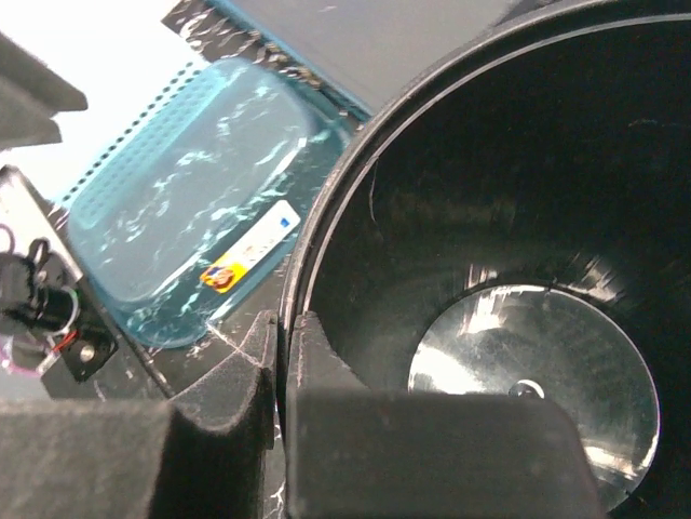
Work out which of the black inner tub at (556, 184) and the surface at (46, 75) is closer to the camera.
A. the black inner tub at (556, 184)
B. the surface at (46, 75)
A
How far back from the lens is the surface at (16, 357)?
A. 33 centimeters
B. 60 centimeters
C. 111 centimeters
B
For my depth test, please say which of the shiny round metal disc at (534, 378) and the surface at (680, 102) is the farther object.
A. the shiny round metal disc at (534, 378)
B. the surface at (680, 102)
A
